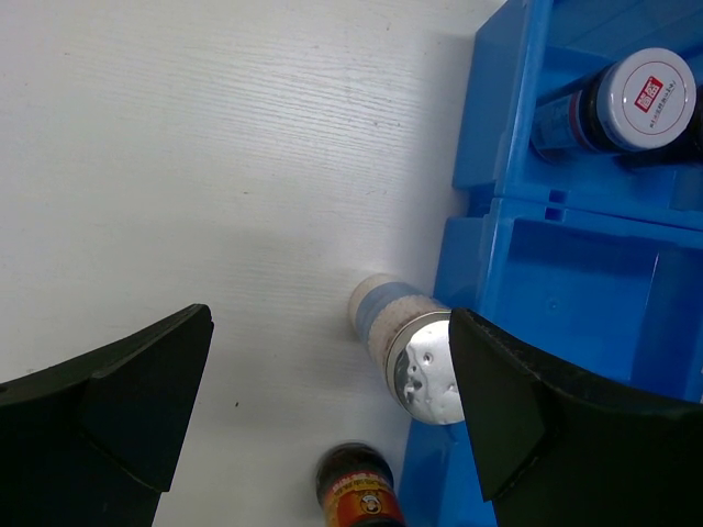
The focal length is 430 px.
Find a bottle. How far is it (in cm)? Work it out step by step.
Location: (635, 104)
Edge pixels: (596, 75), (631, 150)
Span in pixels = sqrt((631 - 596)^2 + (150 - 75)^2) = 83 px
True span ≈ 5.5 cm
Depth = focal length * true span / span in pixels = 430 * 5.5 / 83 = 28.5 cm
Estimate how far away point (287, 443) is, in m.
0.370
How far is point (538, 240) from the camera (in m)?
0.371
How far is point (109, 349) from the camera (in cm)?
10.2
